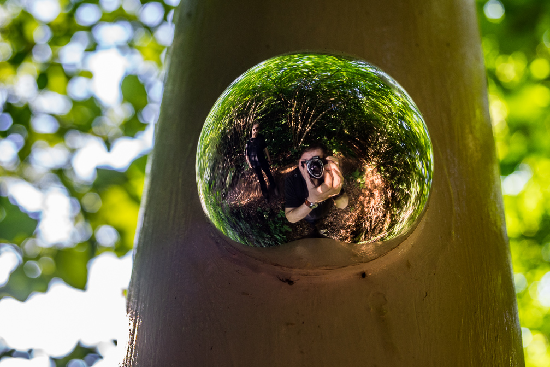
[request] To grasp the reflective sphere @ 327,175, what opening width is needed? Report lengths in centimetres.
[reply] 10.0 cm
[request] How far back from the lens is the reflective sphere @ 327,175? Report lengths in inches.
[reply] 9.7 in
